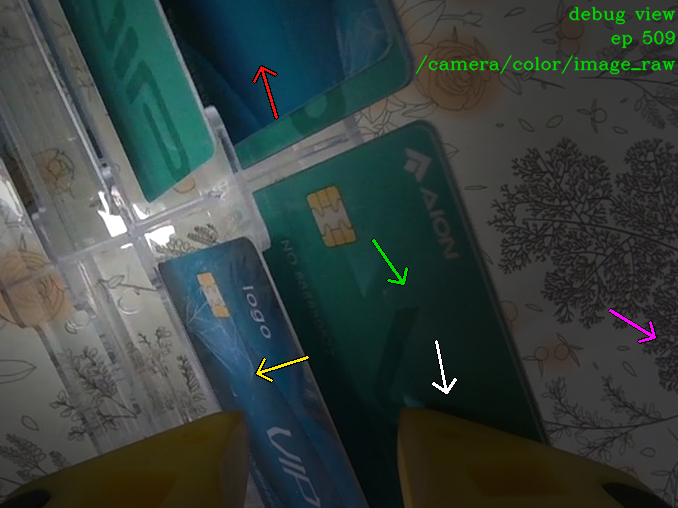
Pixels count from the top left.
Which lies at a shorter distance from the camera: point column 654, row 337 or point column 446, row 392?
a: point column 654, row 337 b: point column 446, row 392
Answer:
b
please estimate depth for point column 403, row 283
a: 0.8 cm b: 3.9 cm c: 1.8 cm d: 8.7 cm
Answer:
d
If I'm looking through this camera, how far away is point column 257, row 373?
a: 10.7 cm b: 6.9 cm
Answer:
a
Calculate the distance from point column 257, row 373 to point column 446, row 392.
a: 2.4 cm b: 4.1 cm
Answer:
b
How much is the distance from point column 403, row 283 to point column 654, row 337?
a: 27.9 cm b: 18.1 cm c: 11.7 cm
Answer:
b
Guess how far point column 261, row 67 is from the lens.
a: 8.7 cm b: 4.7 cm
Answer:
a
